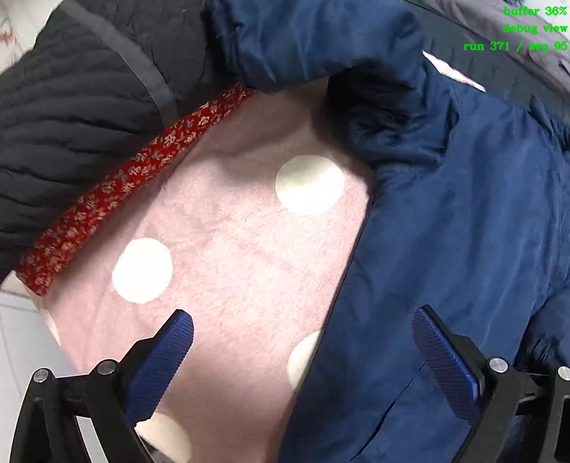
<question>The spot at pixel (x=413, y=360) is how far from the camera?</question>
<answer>about 19.4 cm</answer>
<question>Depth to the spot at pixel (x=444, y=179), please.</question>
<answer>about 24.4 cm</answer>
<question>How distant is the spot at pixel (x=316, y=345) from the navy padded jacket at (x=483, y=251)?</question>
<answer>about 18.6 cm</answer>
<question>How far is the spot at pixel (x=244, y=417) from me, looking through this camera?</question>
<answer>about 21.2 cm</answer>
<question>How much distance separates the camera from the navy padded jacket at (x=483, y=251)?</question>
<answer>about 21.7 cm</answer>
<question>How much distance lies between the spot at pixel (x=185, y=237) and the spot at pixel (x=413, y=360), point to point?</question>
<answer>about 24.2 cm</answer>
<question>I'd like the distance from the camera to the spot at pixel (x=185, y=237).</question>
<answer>about 26.8 cm</answer>
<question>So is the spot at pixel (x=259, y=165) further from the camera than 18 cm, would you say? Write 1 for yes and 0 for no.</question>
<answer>1</answer>
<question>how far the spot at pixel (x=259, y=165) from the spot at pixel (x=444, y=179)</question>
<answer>about 19.6 cm</answer>
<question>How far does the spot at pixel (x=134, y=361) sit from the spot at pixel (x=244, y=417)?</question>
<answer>about 19.2 cm</answer>
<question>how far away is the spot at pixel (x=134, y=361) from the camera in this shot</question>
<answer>about 7.2 cm</answer>
